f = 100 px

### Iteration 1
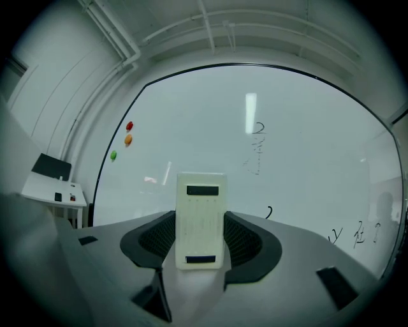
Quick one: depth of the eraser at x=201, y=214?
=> 8.6 cm
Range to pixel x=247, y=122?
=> 13.2 cm
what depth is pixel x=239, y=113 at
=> 14.1 cm

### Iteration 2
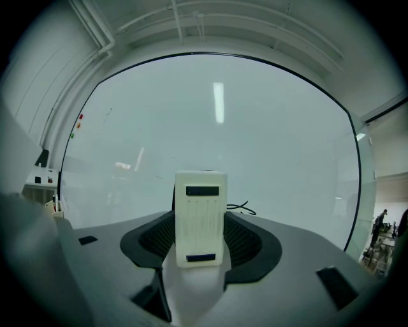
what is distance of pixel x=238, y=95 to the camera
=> 18.8 cm
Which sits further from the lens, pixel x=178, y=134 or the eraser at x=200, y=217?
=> Pixel x=178, y=134
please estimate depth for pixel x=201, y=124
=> 17.6 cm

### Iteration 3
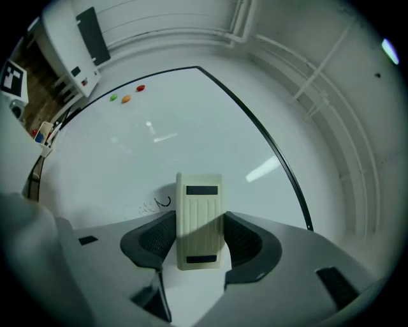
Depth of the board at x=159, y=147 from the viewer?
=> 15.4 cm
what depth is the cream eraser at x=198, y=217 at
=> 8.6 cm
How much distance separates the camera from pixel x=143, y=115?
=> 18.4 cm
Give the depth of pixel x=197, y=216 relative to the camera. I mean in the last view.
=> 8.6 cm
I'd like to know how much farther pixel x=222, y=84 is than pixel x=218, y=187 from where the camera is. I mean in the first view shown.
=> 8.0 cm
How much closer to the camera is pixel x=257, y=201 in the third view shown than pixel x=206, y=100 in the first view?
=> 4.3 cm
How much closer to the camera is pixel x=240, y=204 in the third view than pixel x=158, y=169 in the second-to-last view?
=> 3.5 cm
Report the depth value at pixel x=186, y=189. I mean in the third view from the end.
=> 9.1 cm
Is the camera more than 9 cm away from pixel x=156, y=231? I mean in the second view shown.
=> No
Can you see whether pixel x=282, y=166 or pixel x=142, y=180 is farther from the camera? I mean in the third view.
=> Pixel x=282, y=166
